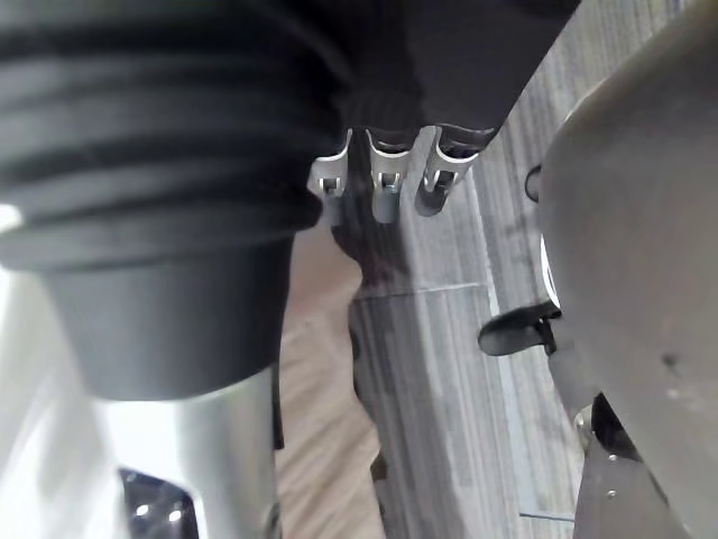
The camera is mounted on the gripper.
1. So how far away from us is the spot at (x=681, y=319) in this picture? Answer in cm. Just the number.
11.6
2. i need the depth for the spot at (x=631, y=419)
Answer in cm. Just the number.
15.4
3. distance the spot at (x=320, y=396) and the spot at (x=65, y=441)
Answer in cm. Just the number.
27.2
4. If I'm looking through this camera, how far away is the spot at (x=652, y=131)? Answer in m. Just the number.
0.118
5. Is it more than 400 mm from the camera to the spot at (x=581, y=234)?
nope
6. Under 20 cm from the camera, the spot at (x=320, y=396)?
nope
